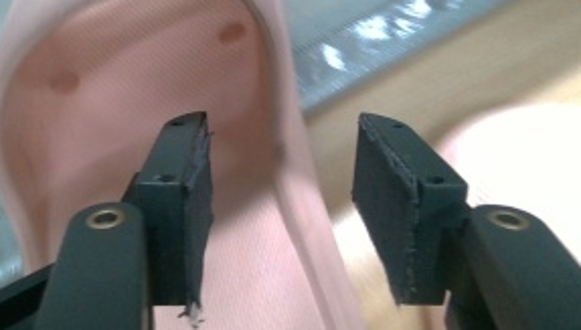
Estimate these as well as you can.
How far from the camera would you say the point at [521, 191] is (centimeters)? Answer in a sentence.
That's 14.1 cm.
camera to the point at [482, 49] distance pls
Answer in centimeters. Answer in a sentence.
It's roughly 19.8 cm from the lens.
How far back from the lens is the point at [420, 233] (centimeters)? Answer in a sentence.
I'd say 7.8 cm.
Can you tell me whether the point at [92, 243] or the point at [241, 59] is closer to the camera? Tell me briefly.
The point at [92, 243].
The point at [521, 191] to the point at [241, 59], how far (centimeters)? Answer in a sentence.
It's about 9.7 cm.
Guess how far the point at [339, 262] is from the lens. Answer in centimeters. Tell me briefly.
Roughly 15.6 cm.
